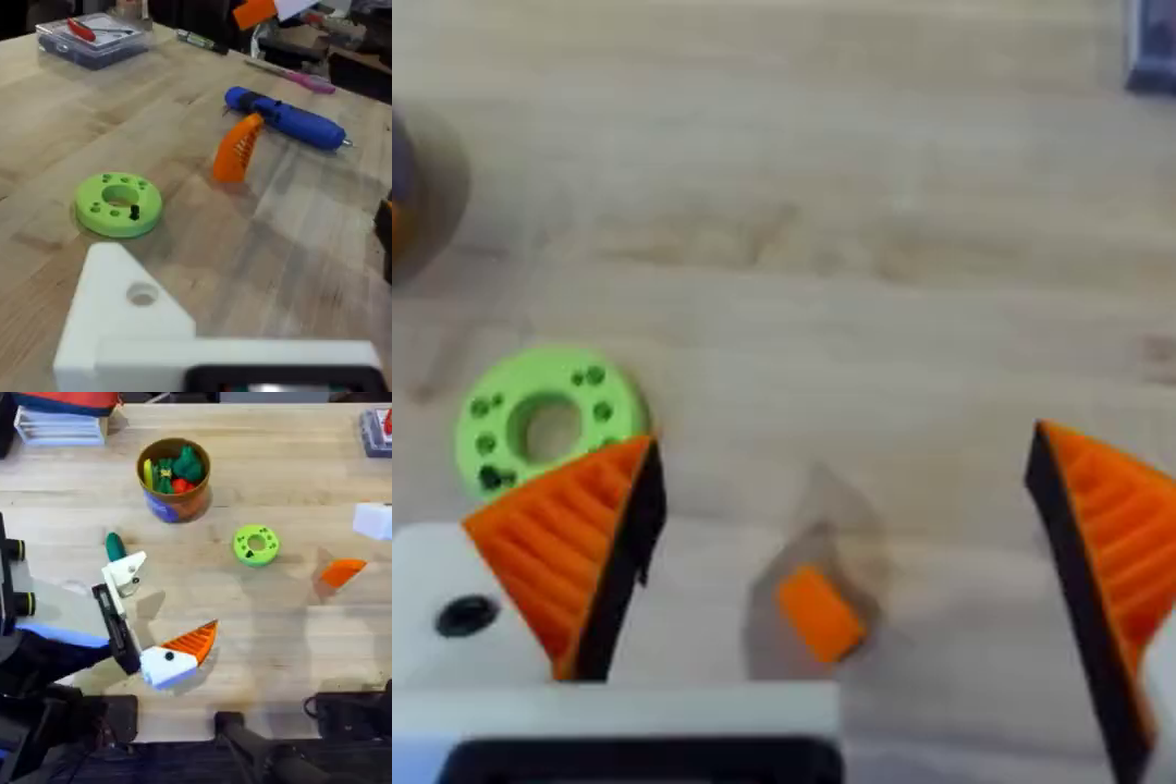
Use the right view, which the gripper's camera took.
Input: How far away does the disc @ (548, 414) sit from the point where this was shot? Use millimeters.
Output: 409 millimeters
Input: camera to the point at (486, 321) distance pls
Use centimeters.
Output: 43.1 centimeters
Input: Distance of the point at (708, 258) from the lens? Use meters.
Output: 0.431 meters
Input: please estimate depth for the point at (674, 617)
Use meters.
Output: 0.380 meters
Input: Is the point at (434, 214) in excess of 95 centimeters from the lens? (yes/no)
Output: No
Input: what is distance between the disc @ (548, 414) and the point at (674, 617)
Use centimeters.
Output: 12.0 centimeters
